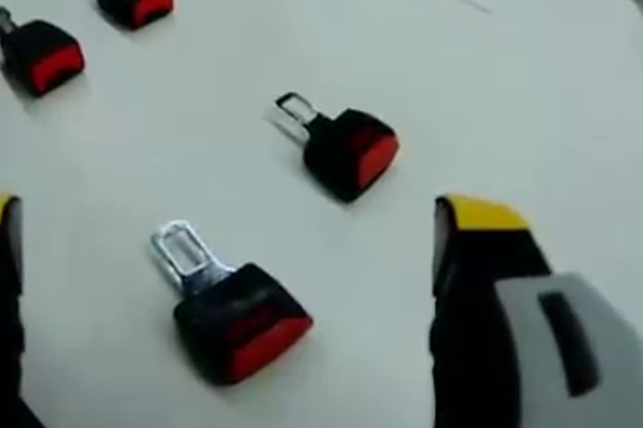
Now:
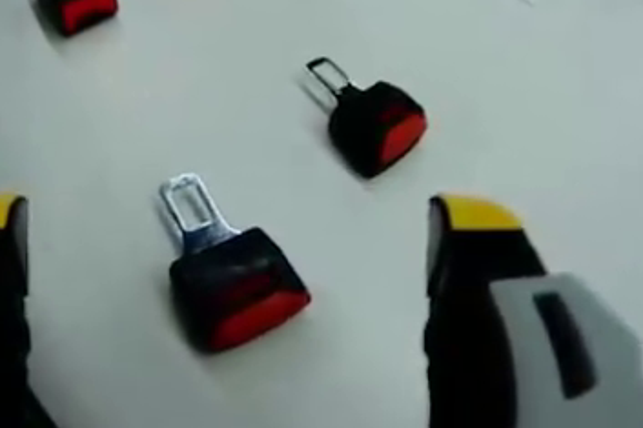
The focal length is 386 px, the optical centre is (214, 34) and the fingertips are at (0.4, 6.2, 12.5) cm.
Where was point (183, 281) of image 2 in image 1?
[189, 322]
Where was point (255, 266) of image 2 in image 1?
[255, 299]
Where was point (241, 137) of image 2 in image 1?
[221, 179]
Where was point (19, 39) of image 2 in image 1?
out of view
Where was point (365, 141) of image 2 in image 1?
[340, 167]
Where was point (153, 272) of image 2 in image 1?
[157, 317]
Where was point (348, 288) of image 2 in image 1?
[345, 309]
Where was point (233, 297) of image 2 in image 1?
[239, 331]
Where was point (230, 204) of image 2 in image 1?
[219, 245]
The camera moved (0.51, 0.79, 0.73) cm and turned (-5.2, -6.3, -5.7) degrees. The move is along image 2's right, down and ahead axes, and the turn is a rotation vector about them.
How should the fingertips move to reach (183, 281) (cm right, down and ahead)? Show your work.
Match in image 1: (189, 322)
Lens distortion: too large to triangulate
Depth by eye ≈ 13.1 cm
Right of the camera ≈ -1.3 cm
Down from the camera ≈ 9.8 cm
Offset = (right, down, depth) - fingertips = (-1.3, 9.8, 13.1) - (0.4, 6.2, 12.5) = (-1.7, 3.6, 0.6) cm
Would closing now pinch that exact spot? no
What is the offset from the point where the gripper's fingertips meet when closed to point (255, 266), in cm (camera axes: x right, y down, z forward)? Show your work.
Match in image 1: (255, 299)
Lens distortion: too large to triangulate
Depth by eye ≈ 13.3 cm
Right of the camera ≈ 1.6 cm
Down from the camera ≈ 9.2 cm
Offset = (right, down, depth) - fingertips = (1.6, 9.2, 13.3) - (0.4, 6.2, 12.5) = (1.2, 3.0, 0.8) cm
Would closing now pinch that exact spot? no
